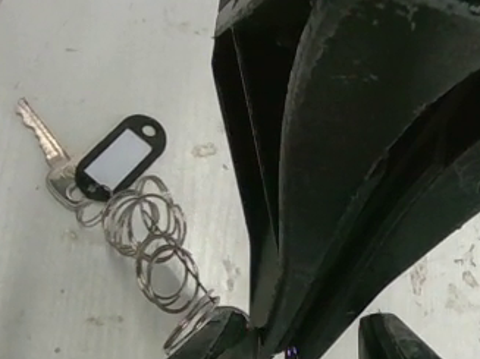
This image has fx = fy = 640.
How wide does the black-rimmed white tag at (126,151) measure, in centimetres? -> 2.2 centimetres
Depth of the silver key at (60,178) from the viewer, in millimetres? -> 266 millimetres
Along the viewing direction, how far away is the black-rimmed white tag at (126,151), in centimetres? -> 28.1 centimetres
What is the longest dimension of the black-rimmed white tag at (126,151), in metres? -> 0.047 metres
